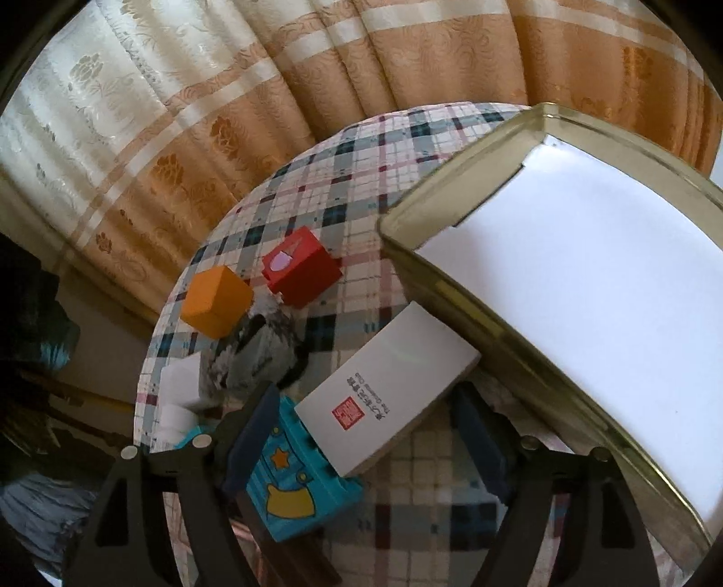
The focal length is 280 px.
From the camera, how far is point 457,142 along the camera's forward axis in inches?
8.66

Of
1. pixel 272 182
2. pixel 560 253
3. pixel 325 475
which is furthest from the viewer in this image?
pixel 272 182

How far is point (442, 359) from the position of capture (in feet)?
0.357

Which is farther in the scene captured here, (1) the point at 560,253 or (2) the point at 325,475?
(1) the point at 560,253

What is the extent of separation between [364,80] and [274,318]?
1.122ft

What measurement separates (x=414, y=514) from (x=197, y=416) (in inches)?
6.25

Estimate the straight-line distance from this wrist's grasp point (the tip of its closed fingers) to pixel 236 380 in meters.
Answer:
0.072

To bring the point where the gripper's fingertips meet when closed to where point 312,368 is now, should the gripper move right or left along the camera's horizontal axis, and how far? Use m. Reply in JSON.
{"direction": "left", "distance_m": 0.031}

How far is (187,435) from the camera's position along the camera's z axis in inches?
5.08

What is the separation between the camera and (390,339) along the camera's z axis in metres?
0.120

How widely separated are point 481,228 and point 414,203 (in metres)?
0.051

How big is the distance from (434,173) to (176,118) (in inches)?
16.86

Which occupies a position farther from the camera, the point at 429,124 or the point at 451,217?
the point at 429,124

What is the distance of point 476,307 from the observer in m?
0.088

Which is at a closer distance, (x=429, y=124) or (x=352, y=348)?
(x=352, y=348)

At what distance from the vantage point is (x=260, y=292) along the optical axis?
20.6 cm

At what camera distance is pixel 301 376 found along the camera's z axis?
159 mm

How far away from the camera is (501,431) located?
74mm

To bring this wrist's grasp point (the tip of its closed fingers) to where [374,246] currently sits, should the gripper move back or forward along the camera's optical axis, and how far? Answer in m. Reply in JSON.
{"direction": "forward", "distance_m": 0.059}

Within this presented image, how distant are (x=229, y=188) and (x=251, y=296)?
0.323 metres

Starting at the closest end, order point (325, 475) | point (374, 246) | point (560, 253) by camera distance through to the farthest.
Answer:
point (325, 475) → point (560, 253) → point (374, 246)

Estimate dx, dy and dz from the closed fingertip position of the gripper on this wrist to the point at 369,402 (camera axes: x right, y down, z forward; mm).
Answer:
(1, 1, -20)

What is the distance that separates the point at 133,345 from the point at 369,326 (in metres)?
1.435

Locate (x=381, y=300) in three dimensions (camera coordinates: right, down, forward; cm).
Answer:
(1.0, -0.7, 16.6)

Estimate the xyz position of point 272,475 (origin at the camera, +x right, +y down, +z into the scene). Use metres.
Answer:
(-0.040, 0.072, 0.101)

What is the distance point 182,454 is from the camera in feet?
0.205

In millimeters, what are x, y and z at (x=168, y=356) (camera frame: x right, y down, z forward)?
(-178, 41, 204)
